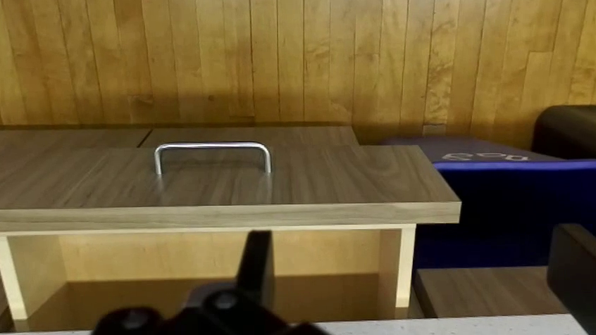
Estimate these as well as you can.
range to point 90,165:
51.2 cm
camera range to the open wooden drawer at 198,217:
42.3 cm
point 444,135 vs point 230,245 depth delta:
69.3 cm
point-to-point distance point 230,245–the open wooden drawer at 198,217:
14.1 cm
